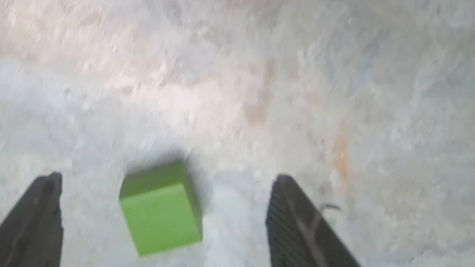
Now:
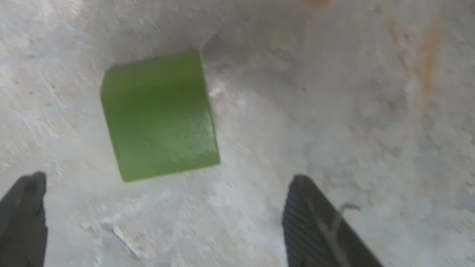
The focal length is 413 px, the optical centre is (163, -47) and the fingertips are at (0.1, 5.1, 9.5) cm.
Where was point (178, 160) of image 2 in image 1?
[177, 237]
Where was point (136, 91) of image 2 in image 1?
[144, 190]
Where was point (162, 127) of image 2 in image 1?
[163, 214]
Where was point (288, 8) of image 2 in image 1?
[238, 129]
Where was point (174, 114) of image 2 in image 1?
[171, 204]
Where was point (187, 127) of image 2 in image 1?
[181, 212]
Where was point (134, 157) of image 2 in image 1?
[146, 236]
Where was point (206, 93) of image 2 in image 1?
[191, 190]
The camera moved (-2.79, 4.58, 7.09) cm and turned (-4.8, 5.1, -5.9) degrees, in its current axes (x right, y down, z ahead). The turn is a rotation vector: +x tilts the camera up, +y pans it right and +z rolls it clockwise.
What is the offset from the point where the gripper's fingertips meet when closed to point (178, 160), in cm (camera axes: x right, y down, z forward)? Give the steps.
Same point in image 1: (177, 237)
Lens distortion: small
Corrected for the turn = (177, 237) rotated by (4.8, -5.1, 5.9) degrees = (114, 188)
Disparity in x = 114 - 178 = -64 px
Pixels from centre = 114 - 163 = -49 px
Depth = (focal length · move right - pixels from centre · move ahead) / disparity = (413 · (-2.79) - (-49) · 7.09) / (-64) = (-1152.27 - (-347.41)) / (-64) = -804.86 / (-64) = 12.6 cm
Right of the camera ≈ 0.5 cm
Down from the camera ≈ 5.8 cm
From the fingertips = (right, down, depth) - fingertips = (0.5, 5.8, 12.6) - (0.1, 5.1, 9.5) = (0.4, 0.7, 3.1) cm
Between the fingers? no
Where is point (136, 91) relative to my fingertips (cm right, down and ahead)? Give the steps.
Same point in image 1: (144, 190)
Lens distortion: small, but non-square pixels can throw off triangulation
Depth ≈ 11.6 cm
Right of the camera ≈ -0.7 cm
Down from the camera ≈ 3.6 cm
From the fingertips = (right, down, depth) - fingertips = (-0.7, 3.6, 11.6) - (0.1, 5.1, 9.5) = (-0.8, -1.5, 2.1) cm
Between the fingers? no
